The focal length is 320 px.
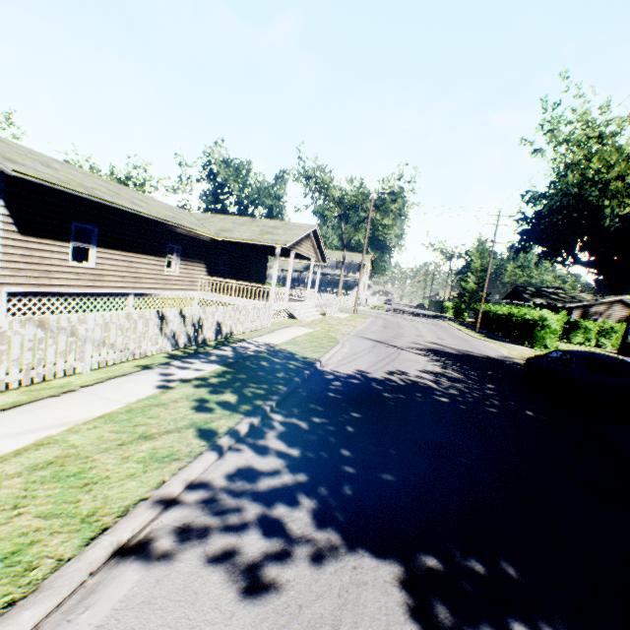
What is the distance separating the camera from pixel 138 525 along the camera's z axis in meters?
3.04

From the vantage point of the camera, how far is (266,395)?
22.1 feet

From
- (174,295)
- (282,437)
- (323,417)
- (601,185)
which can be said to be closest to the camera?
(282,437)

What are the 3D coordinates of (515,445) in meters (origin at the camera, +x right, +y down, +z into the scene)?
(3.99, 2.60, 6.27)

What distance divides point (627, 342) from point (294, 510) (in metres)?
42.6

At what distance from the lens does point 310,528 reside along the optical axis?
340 centimetres

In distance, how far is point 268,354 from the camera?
10258 millimetres

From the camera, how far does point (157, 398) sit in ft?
19.1

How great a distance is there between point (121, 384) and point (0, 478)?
9.74ft

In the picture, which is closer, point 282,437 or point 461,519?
point 461,519

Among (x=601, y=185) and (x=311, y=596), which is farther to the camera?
(x=601, y=185)

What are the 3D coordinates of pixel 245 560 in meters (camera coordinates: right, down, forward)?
(-0.64, 2.27, 2.91)

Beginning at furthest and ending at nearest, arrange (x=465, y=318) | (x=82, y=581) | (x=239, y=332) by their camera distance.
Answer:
1. (x=465, y=318)
2. (x=239, y=332)
3. (x=82, y=581)

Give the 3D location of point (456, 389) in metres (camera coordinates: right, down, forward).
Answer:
(4.39, 2.31, 9.78)

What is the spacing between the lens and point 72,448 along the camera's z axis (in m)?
3.99

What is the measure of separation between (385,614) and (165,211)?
1929 centimetres

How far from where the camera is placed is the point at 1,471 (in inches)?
135

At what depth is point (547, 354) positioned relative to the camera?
1164 cm

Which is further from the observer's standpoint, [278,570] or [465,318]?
[465,318]

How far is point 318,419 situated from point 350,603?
3.55 m

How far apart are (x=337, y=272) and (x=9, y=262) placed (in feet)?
184

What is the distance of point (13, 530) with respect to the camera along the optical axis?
2752 millimetres

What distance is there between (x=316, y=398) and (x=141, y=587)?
4998 mm
